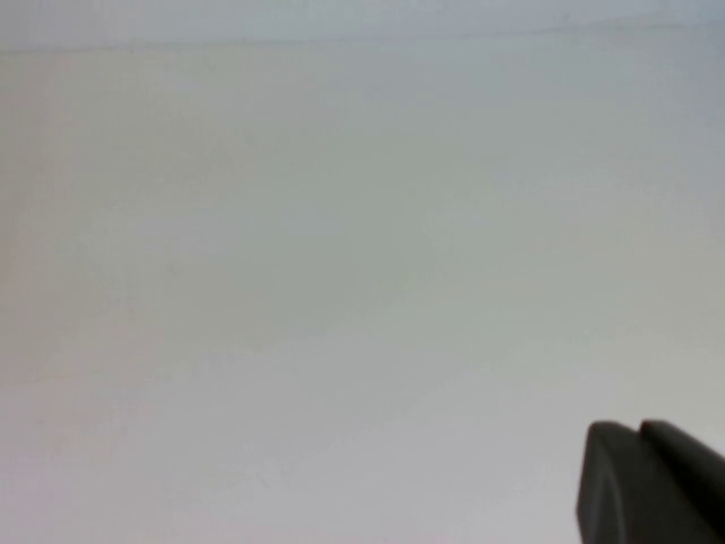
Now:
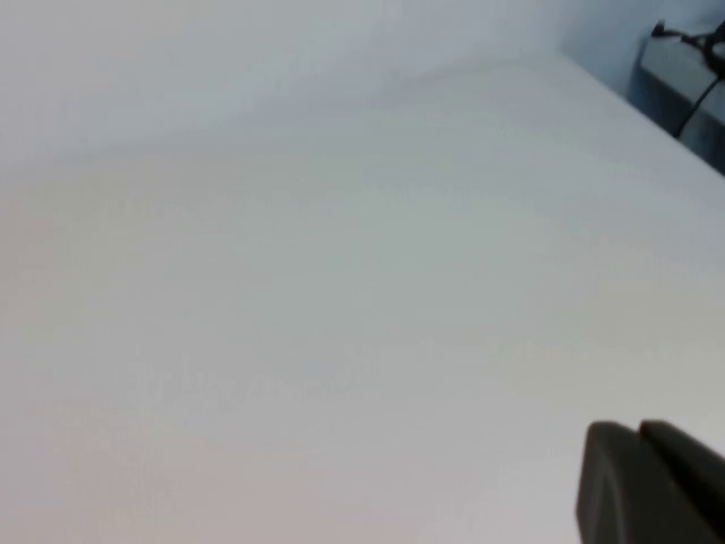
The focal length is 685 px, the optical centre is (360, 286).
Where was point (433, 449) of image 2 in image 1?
[536, 433]
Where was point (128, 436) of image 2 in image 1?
[263, 354]
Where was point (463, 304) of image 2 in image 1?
[586, 292]
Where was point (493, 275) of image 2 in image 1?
[619, 268]
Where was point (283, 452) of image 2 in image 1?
[400, 403]
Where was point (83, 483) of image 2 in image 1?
[221, 390]
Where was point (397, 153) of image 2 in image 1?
[545, 108]
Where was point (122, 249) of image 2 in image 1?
[269, 157]
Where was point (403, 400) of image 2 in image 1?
[515, 378]
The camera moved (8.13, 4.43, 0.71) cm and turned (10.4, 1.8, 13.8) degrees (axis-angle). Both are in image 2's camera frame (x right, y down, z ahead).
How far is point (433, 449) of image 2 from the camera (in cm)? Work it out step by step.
Match in image 1: (536, 433)
Lens distortion: small
Without the rotation = (536, 433) rotated by (-10.4, -1.8, -13.8) degrees = (568, 520)
Parallax in x = 568 - 433 = 135 px
Pixels from centre = 568 - 360 = 208 px
Depth = (focal length * move right - pixels from centre * move ahead) / parallax = (685 * 8.13 - 208 * 0.71) / 135 = (5569.05 - 147.68) / 135 = 5421.37 / 135 = 40.2 cm
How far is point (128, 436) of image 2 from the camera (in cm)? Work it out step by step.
Match in image 1: (263, 354)
Lens distortion: small
Without the rotation = (263, 354) rotated by (-10.4, -1.8, -13.8) degrees = (272, 508)
Parallax in x = 272 - 128 = 144 px
Pixels from centre = 272 - 360 = -88 px
Depth = (focal length * move right - pixels from centre * move ahead) / parallax = (685 * 8.13 - (-88) * 0.71) / 144 = (5569.05 - (-62.48)) / 144 = 5631.53 / 144 = 39.1 cm
